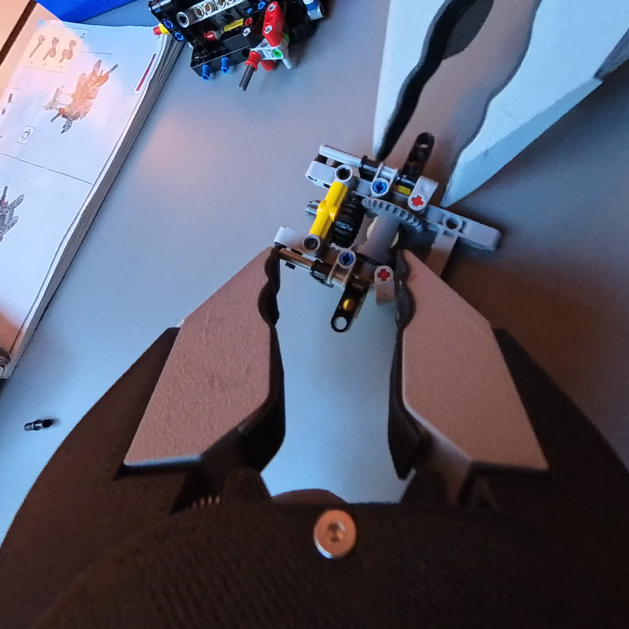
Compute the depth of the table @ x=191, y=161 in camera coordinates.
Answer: 8.9 in
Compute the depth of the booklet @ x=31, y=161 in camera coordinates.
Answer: 11.3 in
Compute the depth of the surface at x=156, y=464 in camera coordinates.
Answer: 2.6 in
